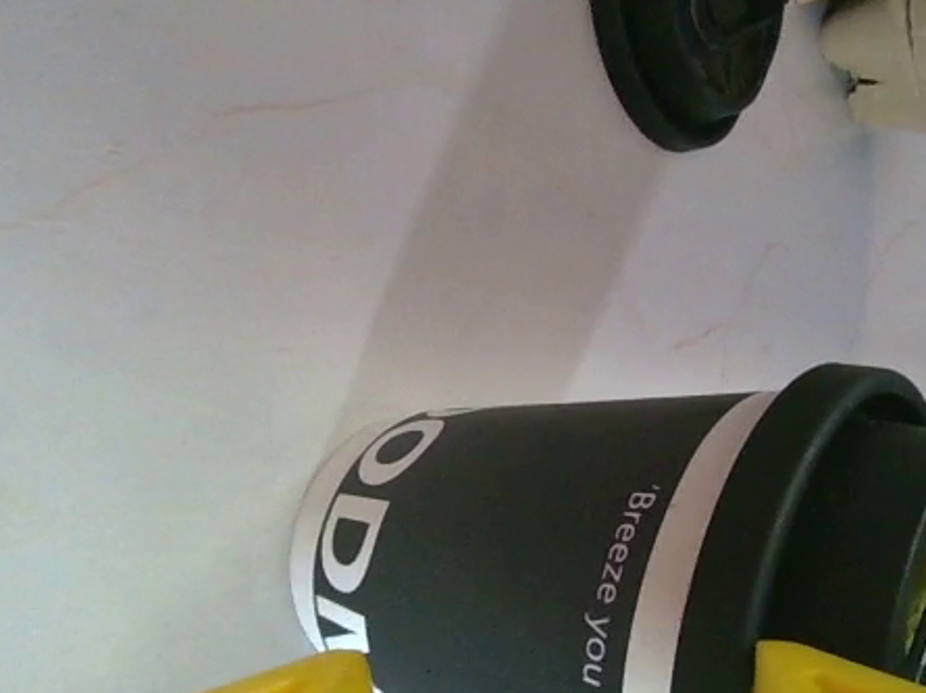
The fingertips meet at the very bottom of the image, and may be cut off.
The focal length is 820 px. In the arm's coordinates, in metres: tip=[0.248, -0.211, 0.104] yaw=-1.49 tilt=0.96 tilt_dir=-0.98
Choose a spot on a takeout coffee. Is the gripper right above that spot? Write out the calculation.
Takeout coffee: at (560, 617)
Going straight down, the gripper lands at: (169, 567)
Error right in the image: about 0.014 m
Error up in the image: about 0.003 m
Image right, in the arm's axes = (cos(yaw), sin(yaw)) = (cos(-1.49), sin(-1.49)) = (0.081, -0.997)
Image up, in the arm's axes = (-sin(yaw), cos(yaw)) = (0.997, 0.081)
Move = error right * image right + error up * image up = 0.014 * (0.081, -0.997) + 0.003 * (0.997, 0.081) = (0.004, -0.014) m
Target = tip + move = (0.248, -0.211) + (0.004, -0.014) = (0.252, -0.225) m
Length of the move = sqrt(0.004^2 + (-0.014)^2) = 0.015 m
Lined up (within 0.02 m)? 0.015 < 0.02, so yes
